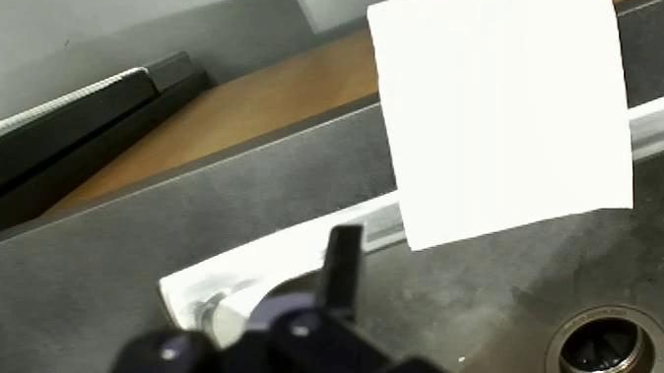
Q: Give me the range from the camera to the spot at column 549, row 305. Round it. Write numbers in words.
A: Sixty-one centimetres
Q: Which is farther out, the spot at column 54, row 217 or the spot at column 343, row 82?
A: The spot at column 343, row 82
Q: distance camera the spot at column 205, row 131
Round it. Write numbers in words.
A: Seventy-seven centimetres
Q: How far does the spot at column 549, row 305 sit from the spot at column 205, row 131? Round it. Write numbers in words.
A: Thirty-nine centimetres
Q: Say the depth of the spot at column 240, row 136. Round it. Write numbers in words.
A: Sixty-five centimetres
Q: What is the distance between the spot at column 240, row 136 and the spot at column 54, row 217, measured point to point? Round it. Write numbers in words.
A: Twenty centimetres
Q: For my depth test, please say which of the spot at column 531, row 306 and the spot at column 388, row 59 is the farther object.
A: The spot at column 531, row 306
